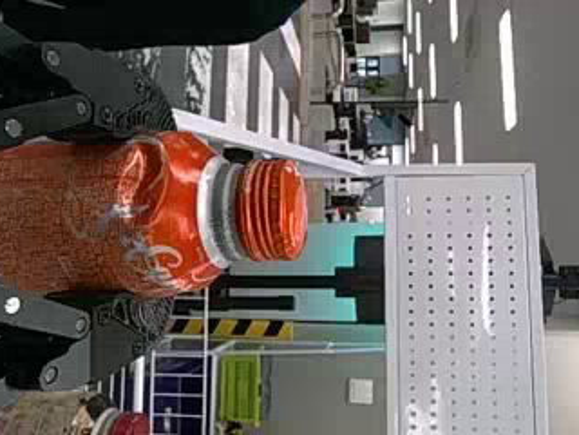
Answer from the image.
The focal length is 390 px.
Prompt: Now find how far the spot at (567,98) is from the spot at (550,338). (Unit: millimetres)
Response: roughly 2038 millimetres

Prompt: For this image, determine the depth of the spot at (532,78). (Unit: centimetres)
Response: The depth is 344.5 centimetres.

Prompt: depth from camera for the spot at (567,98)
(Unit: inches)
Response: Roughly 114.6 inches.

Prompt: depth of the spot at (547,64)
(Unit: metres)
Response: I'd say 3.224 metres.

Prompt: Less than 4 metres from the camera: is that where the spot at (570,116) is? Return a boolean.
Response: True

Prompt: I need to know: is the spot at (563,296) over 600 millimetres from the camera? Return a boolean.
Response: True

